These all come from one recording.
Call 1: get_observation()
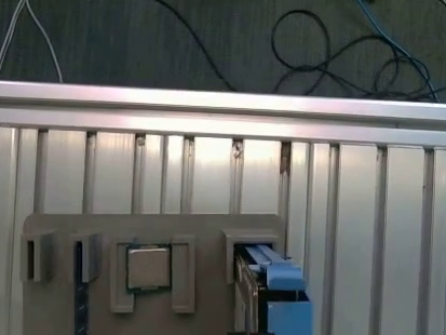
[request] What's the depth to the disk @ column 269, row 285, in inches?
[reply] approx. 7.7 in
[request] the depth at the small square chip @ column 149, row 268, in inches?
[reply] approx. 12.9 in
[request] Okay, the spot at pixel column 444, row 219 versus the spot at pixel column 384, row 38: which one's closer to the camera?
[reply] the spot at pixel column 444, row 219
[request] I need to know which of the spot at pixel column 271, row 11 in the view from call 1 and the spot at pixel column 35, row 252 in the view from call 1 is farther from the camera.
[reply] the spot at pixel column 271, row 11 in the view from call 1
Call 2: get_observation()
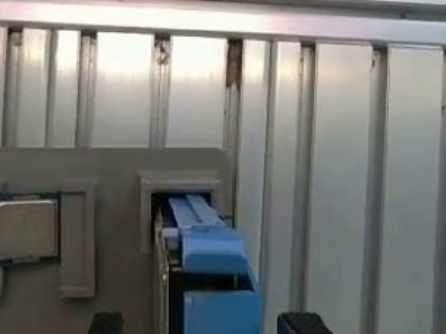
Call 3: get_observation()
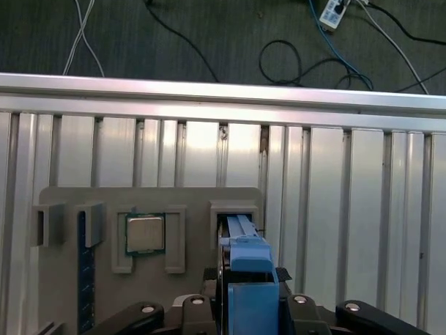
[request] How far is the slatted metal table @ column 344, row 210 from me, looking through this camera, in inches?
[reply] approx. 11.1 in
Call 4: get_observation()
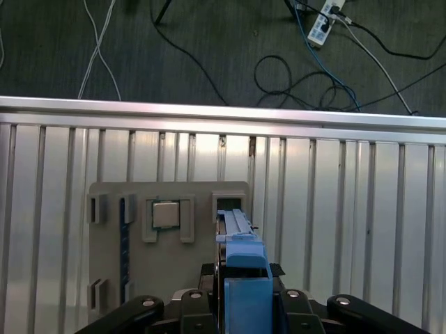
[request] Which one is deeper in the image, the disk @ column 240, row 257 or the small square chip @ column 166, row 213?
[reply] the small square chip
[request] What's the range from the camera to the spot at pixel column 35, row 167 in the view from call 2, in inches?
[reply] approx. 11.8 in
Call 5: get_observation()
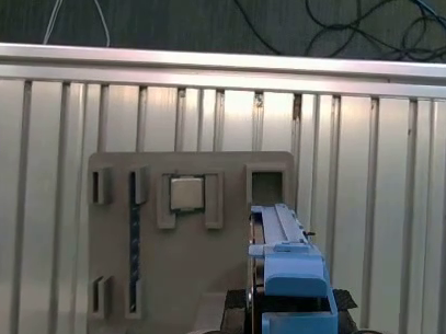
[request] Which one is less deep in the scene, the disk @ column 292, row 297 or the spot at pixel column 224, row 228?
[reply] the disk @ column 292, row 297
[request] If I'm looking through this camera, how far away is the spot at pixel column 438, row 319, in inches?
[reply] approx. 17.3 in
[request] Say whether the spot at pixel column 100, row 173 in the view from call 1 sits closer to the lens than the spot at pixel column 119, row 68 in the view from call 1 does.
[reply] yep
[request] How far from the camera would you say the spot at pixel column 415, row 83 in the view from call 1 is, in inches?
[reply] approx. 48.5 in
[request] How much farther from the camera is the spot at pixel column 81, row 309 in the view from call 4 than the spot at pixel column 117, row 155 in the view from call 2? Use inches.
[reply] 2.1 in
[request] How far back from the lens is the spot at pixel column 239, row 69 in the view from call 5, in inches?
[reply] approx. 17.6 in
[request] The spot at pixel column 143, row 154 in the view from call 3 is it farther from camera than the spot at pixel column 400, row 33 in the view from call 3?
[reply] nope
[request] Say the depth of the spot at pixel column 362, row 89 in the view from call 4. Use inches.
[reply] approx. 48.1 in
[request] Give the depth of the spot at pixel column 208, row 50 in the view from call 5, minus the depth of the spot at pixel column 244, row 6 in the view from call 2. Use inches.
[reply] 38.3 in
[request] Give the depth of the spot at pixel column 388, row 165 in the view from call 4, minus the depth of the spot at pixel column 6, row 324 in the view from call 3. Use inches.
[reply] 3.7 in
